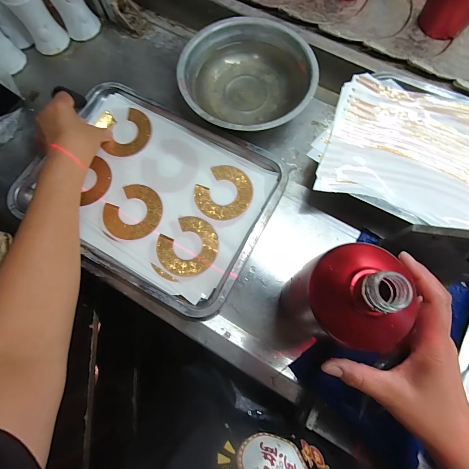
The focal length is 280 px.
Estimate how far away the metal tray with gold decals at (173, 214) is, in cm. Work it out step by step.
Edges: (80, 111), (275, 209)
Real span ≈ 31.7 cm
Span in pixels = sqrt((275 - 80)^2 + (209 - 111)^2) = 218 px
Distance from the camera = focal length * real span / span in pixels = 280 * 31.7 / 218 = 40.7 cm
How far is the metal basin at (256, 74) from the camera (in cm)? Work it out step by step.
Edges: (175, 74), (319, 74)
Real span ≈ 22.2 cm
Span in pixels = 319 - 175 = 144 px
Distance from the camera = focal length * real span / span in pixels = 280 * 22.2 / 144 = 43.2 cm
